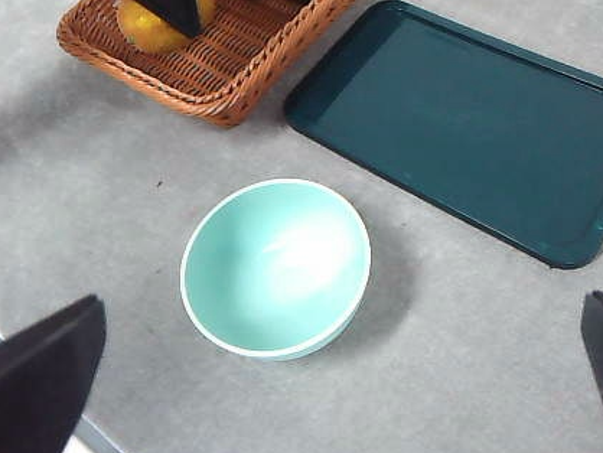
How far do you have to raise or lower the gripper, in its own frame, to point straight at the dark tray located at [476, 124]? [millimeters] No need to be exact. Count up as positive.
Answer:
-86
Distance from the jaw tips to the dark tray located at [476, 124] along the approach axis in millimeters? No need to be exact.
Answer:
375
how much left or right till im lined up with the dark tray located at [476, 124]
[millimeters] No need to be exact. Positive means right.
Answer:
104
